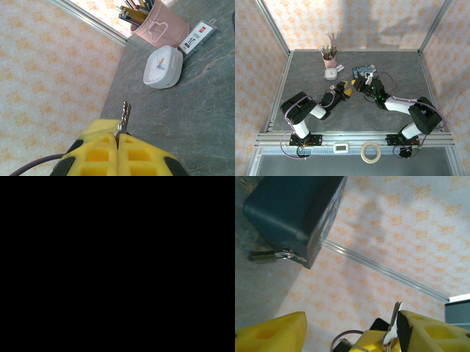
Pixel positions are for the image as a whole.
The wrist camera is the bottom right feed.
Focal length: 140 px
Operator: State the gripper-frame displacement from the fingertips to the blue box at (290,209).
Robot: Left 2.7 in, then up 2.3 in, then forward 3.7 in
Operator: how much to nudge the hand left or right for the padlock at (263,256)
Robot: Left 4.9 in
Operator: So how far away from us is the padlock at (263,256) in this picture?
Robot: 8.0 in
